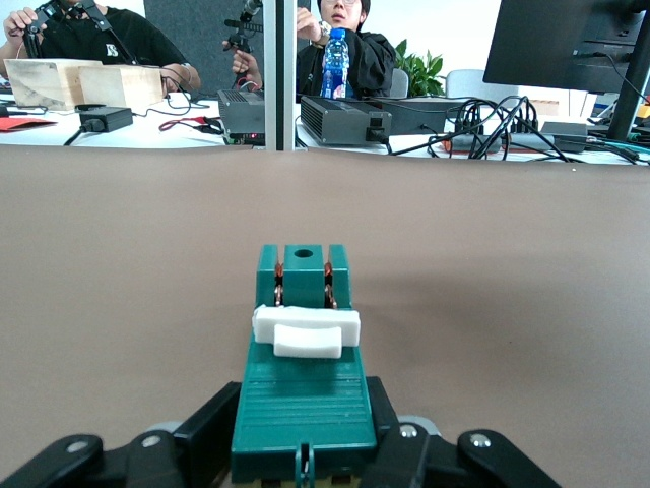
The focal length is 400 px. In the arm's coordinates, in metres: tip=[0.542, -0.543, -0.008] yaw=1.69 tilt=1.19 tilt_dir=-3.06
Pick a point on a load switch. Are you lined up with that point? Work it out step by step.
Load switch: pixel (301, 391)
Where the gripper would land if lowered straight down: (303, 397)
Gap right in the image ≈ 0.000 m
Gap up in the image ≈ -0.025 m
Image right, in the arm's axes = (cos(yaw), sin(yaw)) = (cos(1.69), sin(1.69)) = (-0.119, 0.993)
Image up, in the arm's axes = (-sin(yaw), cos(yaw)) = (-0.993, -0.119)
Move = gap right × image right + gap up × image up = 0.000 × (-0.119, 0.993) + (-0.025) × (-0.993, -0.119) = (0.025, 0.003) m
New position = tip + move = (0.542, -0.543) + (0.025, 0.003) = (0.567, -0.540) m
Length of the move = √(0.025² + 0.003²) = 0.025 m
Lined up (within 0.02 m)? 0.025 ≥ 0.02, so no
